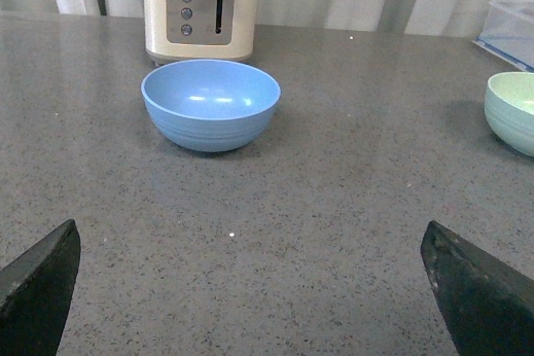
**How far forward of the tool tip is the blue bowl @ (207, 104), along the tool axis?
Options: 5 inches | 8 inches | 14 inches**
14 inches

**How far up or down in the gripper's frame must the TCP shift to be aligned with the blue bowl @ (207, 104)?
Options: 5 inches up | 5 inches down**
5 inches down

